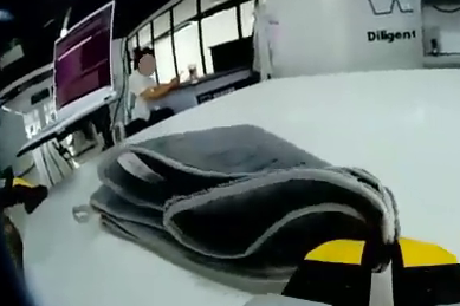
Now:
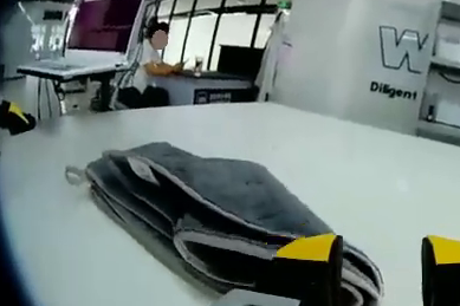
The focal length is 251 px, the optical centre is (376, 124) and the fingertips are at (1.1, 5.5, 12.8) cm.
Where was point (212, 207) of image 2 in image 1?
[193, 171]
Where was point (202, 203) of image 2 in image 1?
[184, 171]
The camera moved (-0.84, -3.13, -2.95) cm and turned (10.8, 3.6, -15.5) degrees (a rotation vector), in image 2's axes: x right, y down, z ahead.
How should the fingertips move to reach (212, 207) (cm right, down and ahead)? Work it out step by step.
Same point in image 1: (193, 171)
Lens distortion: noticeable, but triangulation still works here
Without the rotation = (193, 171) rotated by (-10.8, -3.6, 15.5) degrees = (147, 167)
Parallax in x = 147 - 212 = -65 px
Pixels from centre = 147 - 376 = -229 px
Depth = (focal length · move right - pixels from centre · move ahead) / parallax = (251 · (-0.84) - (-229) · (-2.95)) / (-65) = (-210.84 - 675.55) / (-65) = -886.39 / (-65) = 13.6 cm
Right of the camera ≈ -11.1 cm
Down from the camera ≈ 5.6 cm
Offset = (right, down, depth) - fingertips = (-11.1, 5.6, 13.6) - (1.1, 5.5, 12.8) = (-12.2, 0.1, 0.8) cm
Between the fingers? no
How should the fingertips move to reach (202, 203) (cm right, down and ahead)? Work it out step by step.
Same point in image 1: (184, 171)
Lens distortion: noticeable, but triangulation still works here
Without the rotation = (184, 171) rotated by (-10.8, -3.6, 15.5) degrees = (137, 164)
Parallax in x = 137 - 202 = -65 px
Pixels from centre = 137 - 376 = -239 px
Depth = (focal length · move right - pixels from centre · move ahead) / parallax = (251 · (-0.84) - (-239) · (-2.95)) / (-65) = (-210.84 - 705.05) / (-65) = -915.89 / (-65) = 14.1 cm
Right of the camera ≈ -12.4 cm
Down from the camera ≈ 5.7 cm
Offset = (right, down, depth) - fingertips = (-12.4, 5.7, 14.1) - (1.1, 5.5, 12.8) = (-13.5, 0.2, 1.3) cm
Between the fingers? no
